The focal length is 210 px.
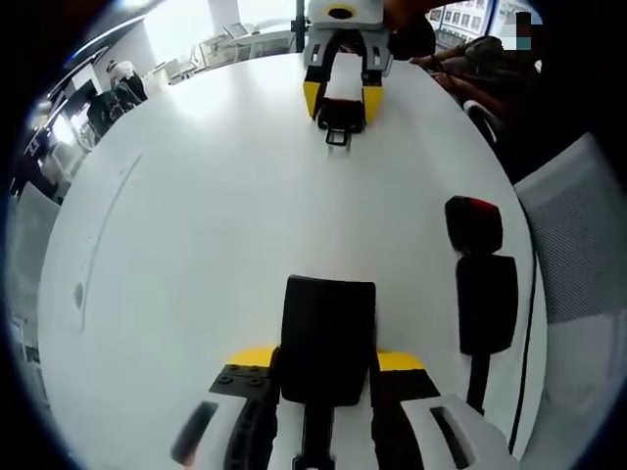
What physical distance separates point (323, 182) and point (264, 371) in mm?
150

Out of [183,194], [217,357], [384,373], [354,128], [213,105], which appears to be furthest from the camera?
[213,105]

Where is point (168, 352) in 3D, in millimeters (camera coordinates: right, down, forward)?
(-124, 81, 117)

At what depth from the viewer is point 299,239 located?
15.2cm

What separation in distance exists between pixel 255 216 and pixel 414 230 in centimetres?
12.9

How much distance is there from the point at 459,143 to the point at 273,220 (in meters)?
0.256

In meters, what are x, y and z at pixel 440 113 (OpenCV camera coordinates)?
(0.184, -0.219, 0.236)

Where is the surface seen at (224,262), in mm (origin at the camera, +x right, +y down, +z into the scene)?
(-76, 9, 145)

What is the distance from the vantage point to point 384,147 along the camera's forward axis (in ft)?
0.632

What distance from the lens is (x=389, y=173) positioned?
17.8cm

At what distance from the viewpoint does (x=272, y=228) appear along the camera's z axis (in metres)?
0.156

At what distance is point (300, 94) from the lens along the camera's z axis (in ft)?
0.799

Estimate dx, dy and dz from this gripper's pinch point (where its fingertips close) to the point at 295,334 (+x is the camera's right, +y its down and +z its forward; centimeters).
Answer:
(-1.8, -1.6, -1.7)

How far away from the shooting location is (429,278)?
5.53 inches

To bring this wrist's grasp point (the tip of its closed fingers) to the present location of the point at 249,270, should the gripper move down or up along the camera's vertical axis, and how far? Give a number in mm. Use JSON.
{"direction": "up", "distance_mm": 44}

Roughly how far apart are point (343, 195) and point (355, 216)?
23mm

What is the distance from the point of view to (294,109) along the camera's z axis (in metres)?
0.225

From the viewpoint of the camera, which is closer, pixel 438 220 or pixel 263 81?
pixel 438 220

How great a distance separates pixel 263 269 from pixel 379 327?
0.090 meters

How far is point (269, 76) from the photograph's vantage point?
288 millimetres

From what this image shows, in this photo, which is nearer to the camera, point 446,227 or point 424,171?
point 446,227

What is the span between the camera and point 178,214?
0.163m

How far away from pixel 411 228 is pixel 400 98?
24.5 centimetres

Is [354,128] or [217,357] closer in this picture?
[217,357]

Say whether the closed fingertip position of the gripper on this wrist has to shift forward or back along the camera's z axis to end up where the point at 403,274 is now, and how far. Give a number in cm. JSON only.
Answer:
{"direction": "forward", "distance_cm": 2.6}

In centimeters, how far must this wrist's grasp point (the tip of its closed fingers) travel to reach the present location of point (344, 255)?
6.5

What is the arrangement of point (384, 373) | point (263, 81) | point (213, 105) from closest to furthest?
point (384, 373)
point (213, 105)
point (263, 81)
